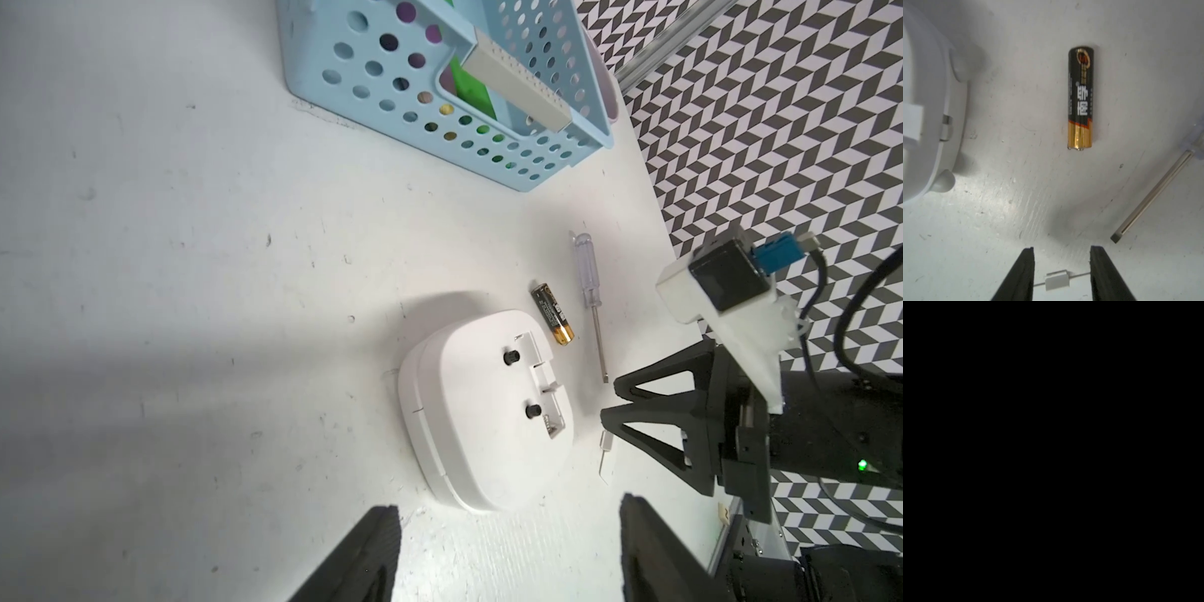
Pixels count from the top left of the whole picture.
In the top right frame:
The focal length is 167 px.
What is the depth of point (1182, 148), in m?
0.11
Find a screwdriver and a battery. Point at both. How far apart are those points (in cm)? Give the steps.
Screwdriver: pixel (1189, 156), depth: about 10.7 cm
Battery: pixel (1080, 99), depth: about 9.2 cm
Difference in the image plane: about 7.7 cm
Depth difference = 10.7 - 9.2 = 1.5 cm
Total distance = sqrt(difference in the image plane^2 + depth difference^2) = sqrt(7.7^2 + 1.5^2) = 7.8 cm
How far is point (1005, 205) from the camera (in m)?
0.11
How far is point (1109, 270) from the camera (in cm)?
7.2
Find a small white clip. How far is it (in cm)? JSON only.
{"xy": [1055, 282], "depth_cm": 12.0}
